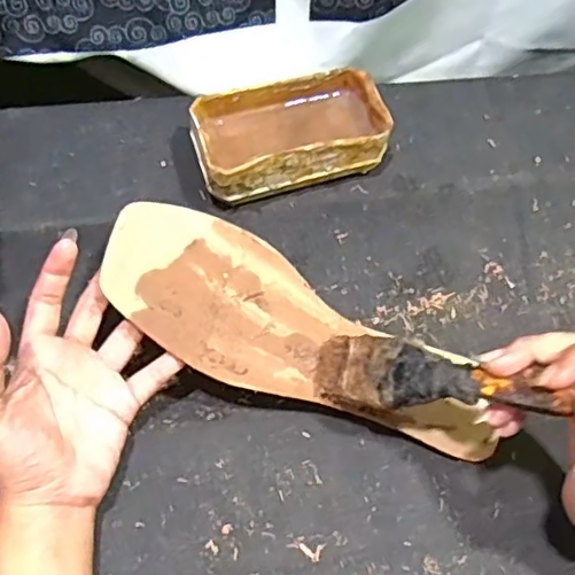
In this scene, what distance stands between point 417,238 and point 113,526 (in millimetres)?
271

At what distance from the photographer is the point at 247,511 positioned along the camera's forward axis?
0.370m

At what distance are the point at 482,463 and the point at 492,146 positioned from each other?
22.7cm

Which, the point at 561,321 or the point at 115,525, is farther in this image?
the point at 561,321

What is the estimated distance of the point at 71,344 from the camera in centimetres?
36.7

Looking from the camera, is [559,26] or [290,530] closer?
[290,530]

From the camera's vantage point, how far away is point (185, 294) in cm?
38.0

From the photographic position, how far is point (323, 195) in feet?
1.510

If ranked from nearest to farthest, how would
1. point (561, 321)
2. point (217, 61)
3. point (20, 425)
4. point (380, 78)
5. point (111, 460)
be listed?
point (20, 425) < point (111, 460) < point (561, 321) < point (217, 61) < point (380, 78)

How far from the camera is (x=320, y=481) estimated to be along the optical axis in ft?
1.246

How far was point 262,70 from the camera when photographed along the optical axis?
1.973 feet

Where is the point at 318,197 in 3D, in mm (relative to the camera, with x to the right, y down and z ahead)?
(21, -62, 459)

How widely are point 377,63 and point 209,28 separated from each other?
0.187 meters

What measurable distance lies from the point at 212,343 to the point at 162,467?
0.077m

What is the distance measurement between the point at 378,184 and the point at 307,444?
188 mm

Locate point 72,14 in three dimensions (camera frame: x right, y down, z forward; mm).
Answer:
(-169, -215, 524)

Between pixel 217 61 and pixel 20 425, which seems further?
pixel 217 61

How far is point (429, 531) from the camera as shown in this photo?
14.58 inches

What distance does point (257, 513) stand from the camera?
0.370m

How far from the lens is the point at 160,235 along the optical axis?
0.390 meters

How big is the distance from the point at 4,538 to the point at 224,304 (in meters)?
0.162

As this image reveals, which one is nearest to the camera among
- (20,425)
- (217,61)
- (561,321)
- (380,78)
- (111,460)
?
(20,425)

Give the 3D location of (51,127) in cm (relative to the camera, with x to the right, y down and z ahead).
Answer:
(-16.5, -11.1, 46.4)
